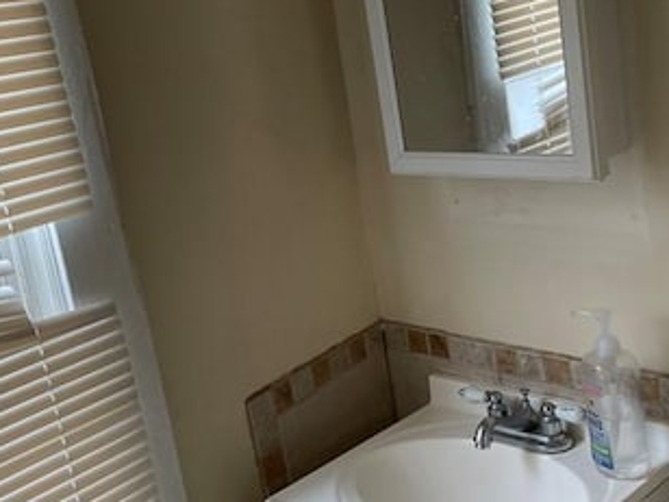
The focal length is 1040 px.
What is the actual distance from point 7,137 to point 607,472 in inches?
39.3

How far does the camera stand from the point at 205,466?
169cm

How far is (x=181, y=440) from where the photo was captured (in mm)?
1654

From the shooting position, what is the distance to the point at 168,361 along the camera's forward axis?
1.63 m

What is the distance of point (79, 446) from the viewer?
1492mm

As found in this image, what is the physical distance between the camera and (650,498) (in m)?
1.57

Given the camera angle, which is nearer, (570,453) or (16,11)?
(16,11)

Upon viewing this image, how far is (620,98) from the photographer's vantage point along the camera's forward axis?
1.50 metres

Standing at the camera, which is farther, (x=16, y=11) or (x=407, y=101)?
(x=407, y=101)

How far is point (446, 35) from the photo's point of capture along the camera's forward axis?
62.8 inches

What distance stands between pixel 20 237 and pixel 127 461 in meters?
0.37

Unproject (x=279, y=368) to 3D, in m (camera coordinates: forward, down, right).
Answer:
(1.81, 0.20, -0.10)

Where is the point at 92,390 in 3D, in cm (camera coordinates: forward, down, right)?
(150, 20, -35)

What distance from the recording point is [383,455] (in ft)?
5.85

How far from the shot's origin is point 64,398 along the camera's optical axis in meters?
1.47

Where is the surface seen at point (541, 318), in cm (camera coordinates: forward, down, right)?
(174, 11, 35)

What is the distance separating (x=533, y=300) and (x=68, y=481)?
79 cm

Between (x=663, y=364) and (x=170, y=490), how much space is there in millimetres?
781

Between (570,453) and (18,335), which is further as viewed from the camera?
(570,453)

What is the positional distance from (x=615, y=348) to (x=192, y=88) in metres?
0.77

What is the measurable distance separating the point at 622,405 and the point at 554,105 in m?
0.47
